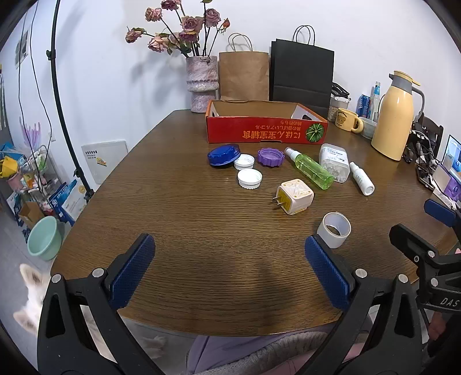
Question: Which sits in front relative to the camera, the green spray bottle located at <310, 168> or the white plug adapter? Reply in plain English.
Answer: Between the white plug adapter and the green spray bottle located at <310, 168>, the nearer to the camera turns out to be the white plug adapter.

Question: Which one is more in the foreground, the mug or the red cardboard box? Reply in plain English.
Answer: Comparing how far the mug and the red cardboard box are from the camera, the nearer is the red cardboard box.

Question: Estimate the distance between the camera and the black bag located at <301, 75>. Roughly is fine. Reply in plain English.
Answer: The photo places the black bag located at <301, 75> at a depth of 56 cm.

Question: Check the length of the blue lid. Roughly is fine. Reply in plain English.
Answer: A ruler laid along the blue lid would read about 7 cm.

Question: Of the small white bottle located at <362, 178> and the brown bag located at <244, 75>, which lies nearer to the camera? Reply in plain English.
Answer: In this photo, of the small white bottle located at <362, 178> and the brown bag located at <244, 75>, the one closer to the camera is the small white bottle.

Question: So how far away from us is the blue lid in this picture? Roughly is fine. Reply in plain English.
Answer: The z-distance from the camera to the blue lid is 33 cm.

